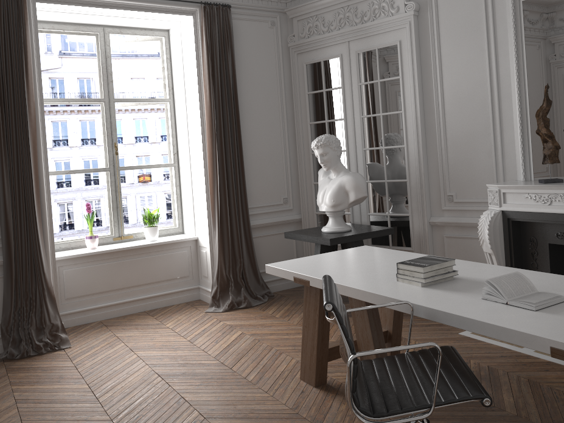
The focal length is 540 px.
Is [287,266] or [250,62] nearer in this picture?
[287,266]

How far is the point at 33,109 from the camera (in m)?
4.60

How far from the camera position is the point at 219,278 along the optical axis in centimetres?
559

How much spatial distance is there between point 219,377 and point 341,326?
6.62 feet

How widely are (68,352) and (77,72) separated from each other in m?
5.12

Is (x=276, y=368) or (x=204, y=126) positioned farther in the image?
(x=204, y=126)

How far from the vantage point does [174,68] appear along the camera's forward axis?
19.5ft

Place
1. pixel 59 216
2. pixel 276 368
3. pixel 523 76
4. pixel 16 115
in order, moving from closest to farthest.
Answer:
1. pixel 276 368
2. pixel 523 76
3. pixel 16 115
4. pixel 59 216

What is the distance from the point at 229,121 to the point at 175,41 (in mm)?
1161

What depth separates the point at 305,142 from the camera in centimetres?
598

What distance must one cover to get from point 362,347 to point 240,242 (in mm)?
2362

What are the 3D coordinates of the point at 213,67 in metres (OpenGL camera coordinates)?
(-0.71, 1.48, -5.47)

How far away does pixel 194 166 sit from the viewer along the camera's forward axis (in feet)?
18.9

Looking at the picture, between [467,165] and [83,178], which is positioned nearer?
[467,165]

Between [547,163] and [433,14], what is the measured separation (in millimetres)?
1787

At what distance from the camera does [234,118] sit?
18.5 feet

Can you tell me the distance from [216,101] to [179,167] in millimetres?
1030

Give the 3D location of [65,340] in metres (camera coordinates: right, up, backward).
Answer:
(-1.84, -1.09, -4.73)

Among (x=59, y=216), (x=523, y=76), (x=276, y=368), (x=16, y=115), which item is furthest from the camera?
(x=59, y=216)

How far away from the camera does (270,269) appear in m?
3.69

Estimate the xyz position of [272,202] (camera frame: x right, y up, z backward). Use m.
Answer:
(-0.10, 0.10, -6.03)

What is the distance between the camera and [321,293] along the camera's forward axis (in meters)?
3.36

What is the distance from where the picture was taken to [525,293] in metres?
2.48
